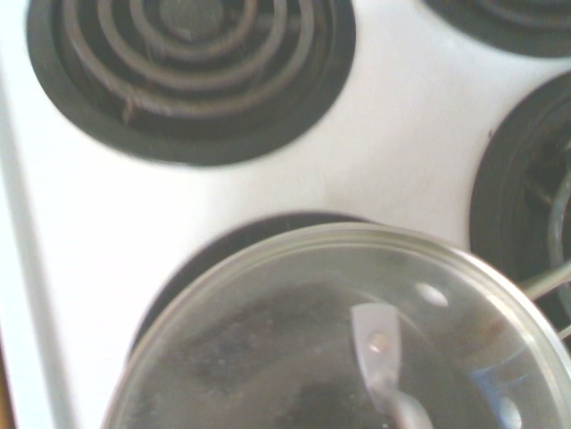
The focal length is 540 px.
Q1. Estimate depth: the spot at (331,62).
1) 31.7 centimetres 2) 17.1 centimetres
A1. 1) 31.7 centimetres

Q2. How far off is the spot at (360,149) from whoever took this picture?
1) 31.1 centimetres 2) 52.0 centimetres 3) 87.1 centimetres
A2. 1) 31.1 centimetres

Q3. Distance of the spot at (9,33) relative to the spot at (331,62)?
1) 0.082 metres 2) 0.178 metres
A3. 2) 0.178 metres

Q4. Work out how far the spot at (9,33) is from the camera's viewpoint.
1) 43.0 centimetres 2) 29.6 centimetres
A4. 2) 29.6 centimetres

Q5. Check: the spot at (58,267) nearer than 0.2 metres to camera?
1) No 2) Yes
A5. 1) No

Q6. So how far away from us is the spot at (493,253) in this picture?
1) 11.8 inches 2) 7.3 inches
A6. 1) 11.8 inches

